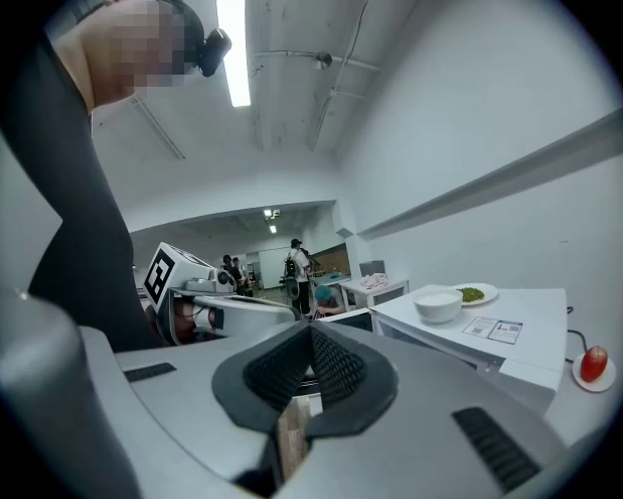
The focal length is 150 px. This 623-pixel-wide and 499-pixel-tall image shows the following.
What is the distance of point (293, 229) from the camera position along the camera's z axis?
508.8cm

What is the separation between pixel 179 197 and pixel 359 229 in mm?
3134

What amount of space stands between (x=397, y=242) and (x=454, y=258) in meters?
0.774

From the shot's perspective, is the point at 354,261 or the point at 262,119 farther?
the point at 354,261

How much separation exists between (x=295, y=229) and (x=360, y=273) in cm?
318.2

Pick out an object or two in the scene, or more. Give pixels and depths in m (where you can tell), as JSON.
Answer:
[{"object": "plate", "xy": [473, 294]}, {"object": "bowl", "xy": [437, 304], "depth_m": 0.212}]

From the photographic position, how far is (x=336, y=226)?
108.81 inches

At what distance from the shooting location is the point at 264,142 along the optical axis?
221.4cm

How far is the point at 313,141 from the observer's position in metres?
2.355

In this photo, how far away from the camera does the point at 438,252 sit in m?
1.202

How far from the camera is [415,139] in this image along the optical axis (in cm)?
103.0

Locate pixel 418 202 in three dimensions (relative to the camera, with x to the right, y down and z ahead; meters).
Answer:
(0.990, -0.442, 1.203)

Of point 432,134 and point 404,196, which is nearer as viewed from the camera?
point 432,134

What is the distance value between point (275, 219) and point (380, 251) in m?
3.801

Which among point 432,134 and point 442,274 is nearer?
point 432,134

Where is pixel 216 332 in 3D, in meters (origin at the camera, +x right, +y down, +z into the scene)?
(-0.088, 0.077, 0.118)

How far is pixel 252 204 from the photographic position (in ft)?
7.586

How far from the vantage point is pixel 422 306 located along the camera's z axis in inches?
9.35
